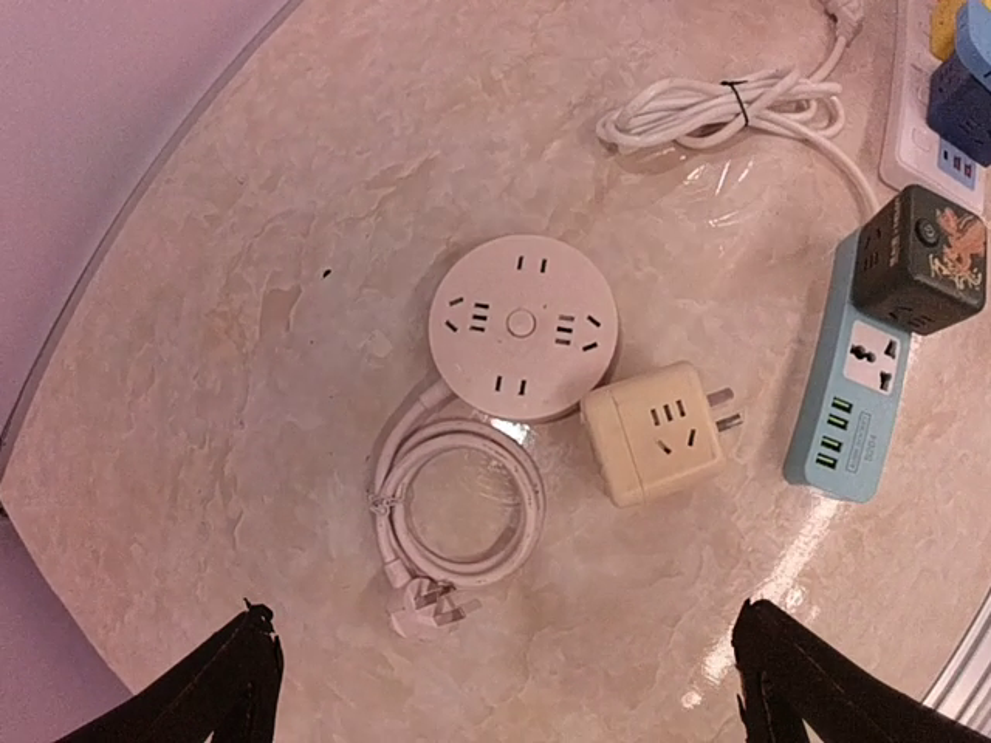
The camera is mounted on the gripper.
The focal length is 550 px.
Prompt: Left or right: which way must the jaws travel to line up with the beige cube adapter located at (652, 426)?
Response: right

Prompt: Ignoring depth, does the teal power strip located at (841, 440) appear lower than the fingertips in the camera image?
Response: no

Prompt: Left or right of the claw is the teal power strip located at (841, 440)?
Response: right

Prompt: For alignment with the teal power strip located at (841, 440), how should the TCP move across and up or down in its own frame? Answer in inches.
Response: 7.1 inches right, 2.1 inches down

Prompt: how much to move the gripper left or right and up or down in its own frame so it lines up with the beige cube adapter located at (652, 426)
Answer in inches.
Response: 2.7 inches right, 1.6 inches down

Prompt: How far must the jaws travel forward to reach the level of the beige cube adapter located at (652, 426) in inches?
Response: 5.6 inches

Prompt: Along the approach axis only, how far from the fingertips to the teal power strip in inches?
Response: 5.7 inches

